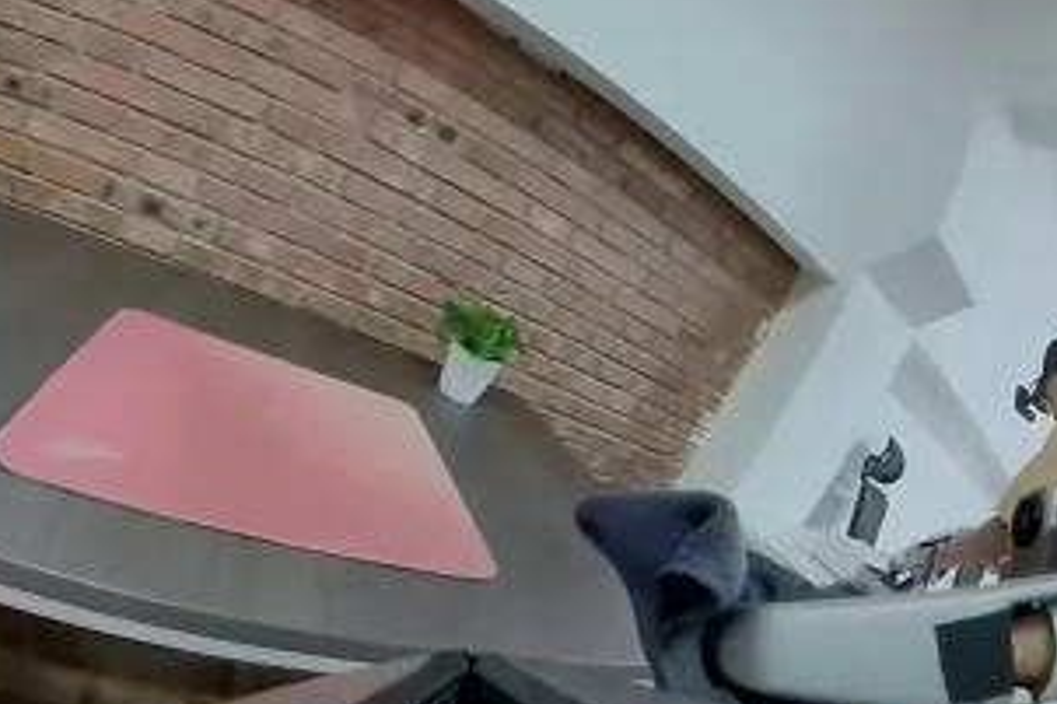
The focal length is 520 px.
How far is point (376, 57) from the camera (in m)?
0.867
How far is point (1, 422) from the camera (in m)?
0.331
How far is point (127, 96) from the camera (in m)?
0.766
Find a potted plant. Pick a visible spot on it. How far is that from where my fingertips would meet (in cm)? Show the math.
Where the fingertips would meet: pixel (500, 647), depth: about 11.0 cm
Potted plant: pixel (484, 337), depth: about 96.0 cm
Forward = object depth - fingertip depth = 96.0 - 11.0 = 85.0 cm
Right of the fingertips: about 2.9 cm
Down from the fingertips: about -17.9 cm
Straight-line distance = sqrt(forward^2 + right^2 + down^2) = sqrt(85.0^2 + 2.9^2 + (-17.9)^2) = 86.9 cm
